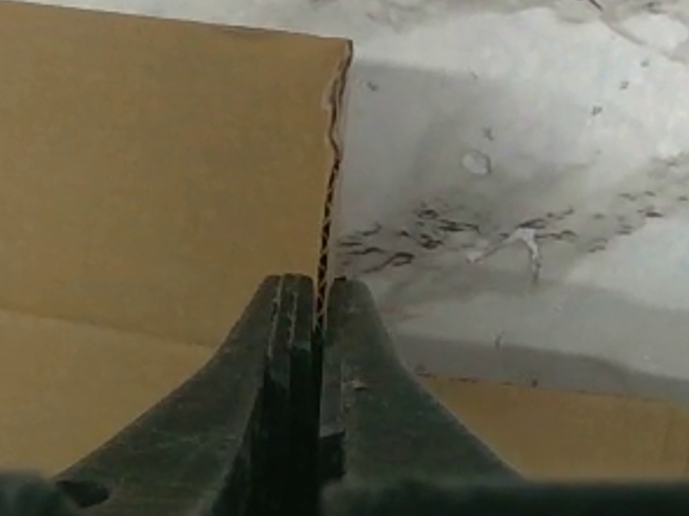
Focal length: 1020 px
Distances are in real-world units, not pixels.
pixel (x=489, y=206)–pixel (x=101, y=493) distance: 154 millimetres.
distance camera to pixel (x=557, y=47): 211 millimetres.
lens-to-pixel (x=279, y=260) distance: 184 millimetres.
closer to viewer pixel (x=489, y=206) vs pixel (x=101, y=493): Pixel (x=101, y=493).
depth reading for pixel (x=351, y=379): 102 millimetres.
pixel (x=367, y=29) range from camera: 217 millimetres.
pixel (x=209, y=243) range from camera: 187 millimetres.
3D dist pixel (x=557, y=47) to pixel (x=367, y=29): 41 millimetres.
